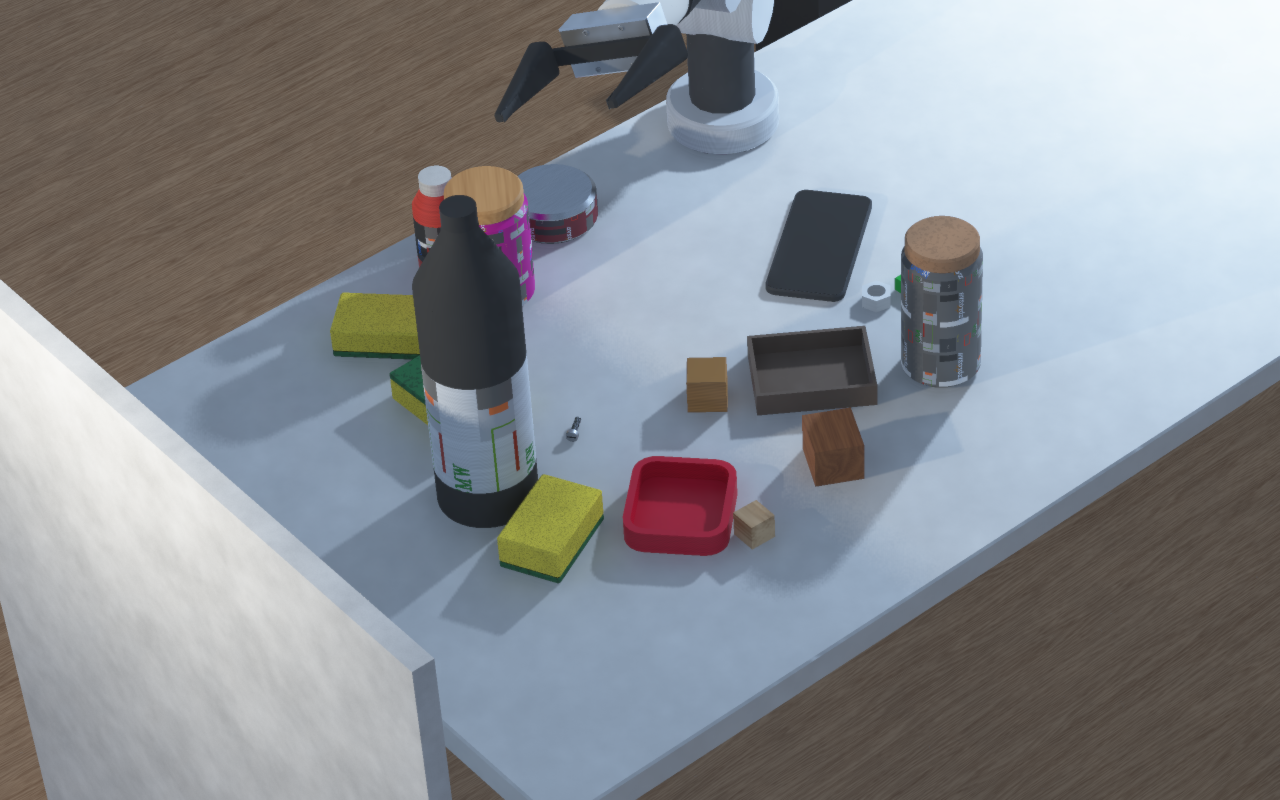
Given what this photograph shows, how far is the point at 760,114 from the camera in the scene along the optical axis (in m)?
3.271

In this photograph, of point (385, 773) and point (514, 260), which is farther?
point (514, 260)

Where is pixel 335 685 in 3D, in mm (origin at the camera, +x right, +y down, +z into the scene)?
(-227, 212, 2545)

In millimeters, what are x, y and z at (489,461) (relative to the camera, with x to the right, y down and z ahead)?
(-126, 51, 2854)

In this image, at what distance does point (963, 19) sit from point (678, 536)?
818 millimetres

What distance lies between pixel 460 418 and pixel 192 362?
1.216 feet

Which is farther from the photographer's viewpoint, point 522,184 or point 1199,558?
point 1199,558

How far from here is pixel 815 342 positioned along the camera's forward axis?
3.049 meters

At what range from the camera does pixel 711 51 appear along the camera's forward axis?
3228 mm

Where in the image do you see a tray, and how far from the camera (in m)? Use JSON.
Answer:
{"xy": [812, 370], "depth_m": 3.033}

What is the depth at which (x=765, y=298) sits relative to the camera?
10.225 feet

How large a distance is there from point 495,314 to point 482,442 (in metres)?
0.132

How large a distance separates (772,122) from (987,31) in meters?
0.274

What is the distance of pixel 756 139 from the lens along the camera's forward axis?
327.9 cm

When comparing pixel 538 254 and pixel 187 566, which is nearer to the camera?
pixel 187 566

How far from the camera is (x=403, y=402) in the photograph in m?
3.020

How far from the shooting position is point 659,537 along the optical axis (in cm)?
285.7

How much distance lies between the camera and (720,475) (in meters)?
2.924
